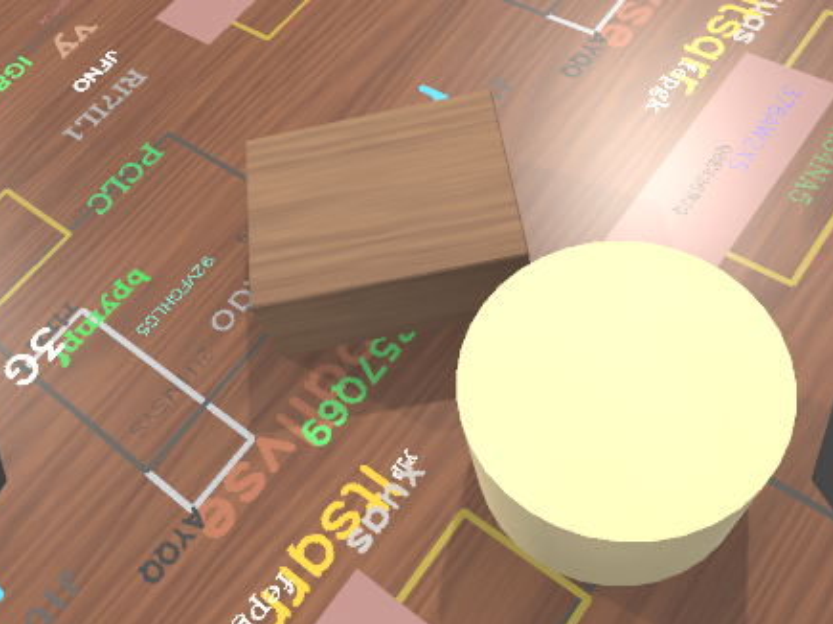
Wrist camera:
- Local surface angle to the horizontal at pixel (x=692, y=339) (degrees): 0°
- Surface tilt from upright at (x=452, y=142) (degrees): 90°
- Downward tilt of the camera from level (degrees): 59°
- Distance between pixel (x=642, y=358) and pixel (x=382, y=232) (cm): 6.9 centimetres
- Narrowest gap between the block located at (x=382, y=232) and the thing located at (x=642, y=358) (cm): 1.0 centimetres
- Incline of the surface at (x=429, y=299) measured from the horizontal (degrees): 90°
